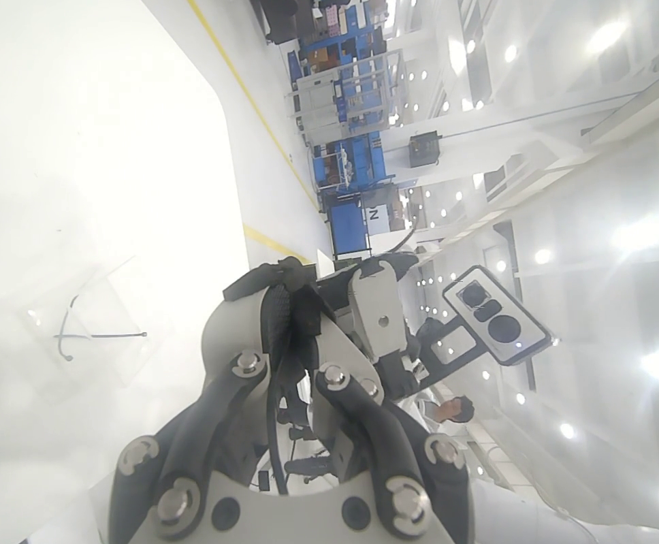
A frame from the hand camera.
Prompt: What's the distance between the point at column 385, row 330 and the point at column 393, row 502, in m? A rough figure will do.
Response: about 0.09m

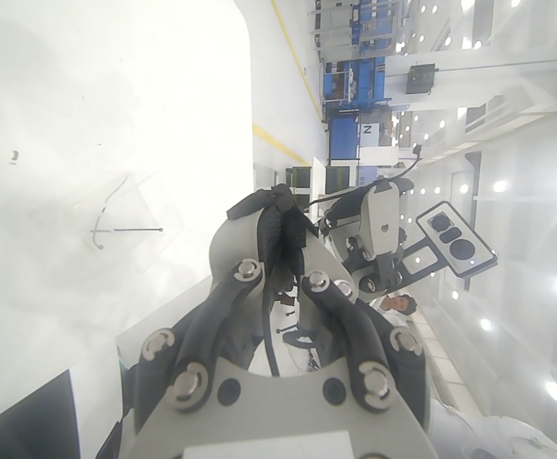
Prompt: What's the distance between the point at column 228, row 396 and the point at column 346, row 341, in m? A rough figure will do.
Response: about 0.03m

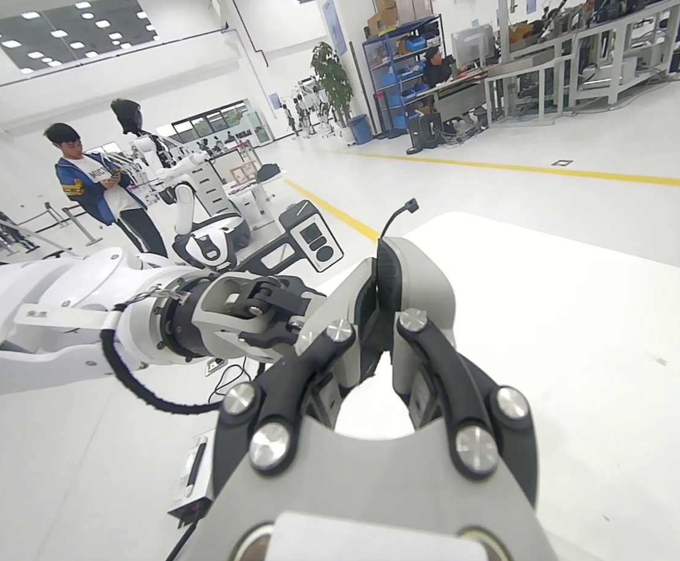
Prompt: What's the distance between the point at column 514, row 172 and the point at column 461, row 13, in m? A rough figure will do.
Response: about 3.49m

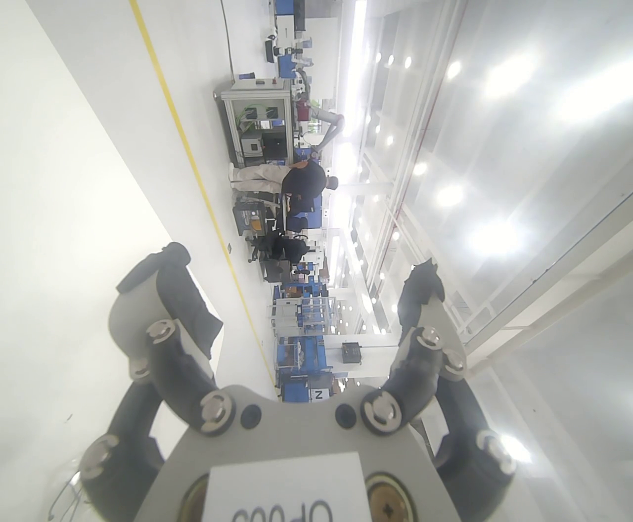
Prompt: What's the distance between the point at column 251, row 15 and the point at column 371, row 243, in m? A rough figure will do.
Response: about 5.73m

